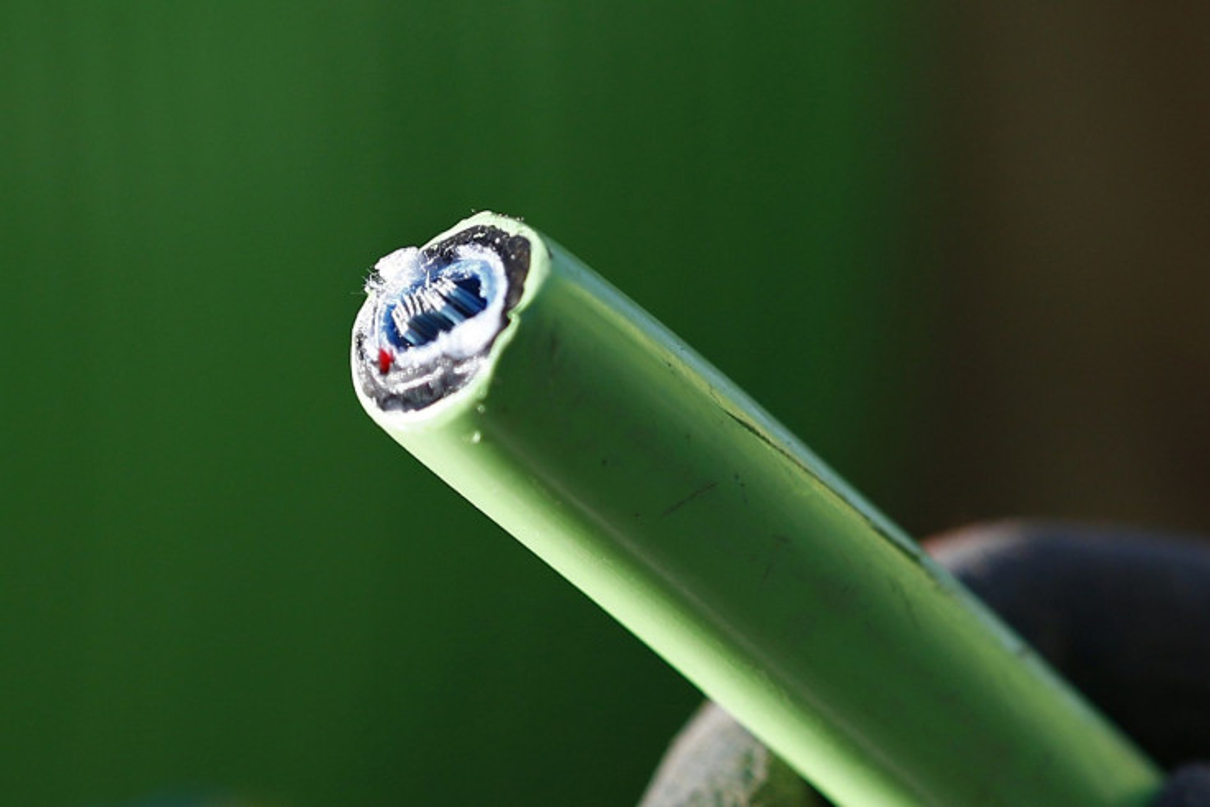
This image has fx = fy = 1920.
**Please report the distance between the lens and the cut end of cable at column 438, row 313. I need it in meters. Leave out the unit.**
0.096

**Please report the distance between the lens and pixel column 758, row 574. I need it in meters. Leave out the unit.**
0.098

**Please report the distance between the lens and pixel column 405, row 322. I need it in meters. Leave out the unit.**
0.097

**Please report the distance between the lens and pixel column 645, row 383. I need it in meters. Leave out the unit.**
0.093

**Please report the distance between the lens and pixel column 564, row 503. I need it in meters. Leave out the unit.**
0.092

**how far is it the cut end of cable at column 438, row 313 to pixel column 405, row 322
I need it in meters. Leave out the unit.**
0.002

